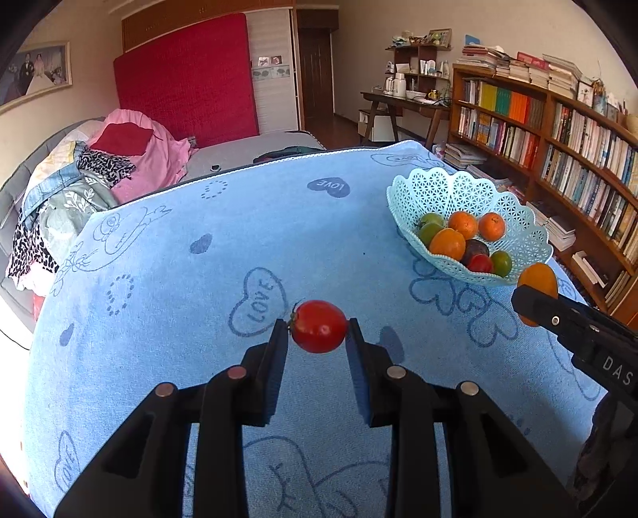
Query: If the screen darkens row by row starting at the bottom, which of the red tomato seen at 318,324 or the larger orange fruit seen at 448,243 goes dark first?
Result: the red tomato
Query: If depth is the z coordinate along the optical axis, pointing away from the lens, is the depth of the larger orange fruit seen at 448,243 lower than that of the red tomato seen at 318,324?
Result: no
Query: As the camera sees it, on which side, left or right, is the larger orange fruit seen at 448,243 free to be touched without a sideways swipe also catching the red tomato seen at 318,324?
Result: right
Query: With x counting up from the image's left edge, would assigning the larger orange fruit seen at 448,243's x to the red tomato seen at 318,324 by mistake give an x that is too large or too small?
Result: too large
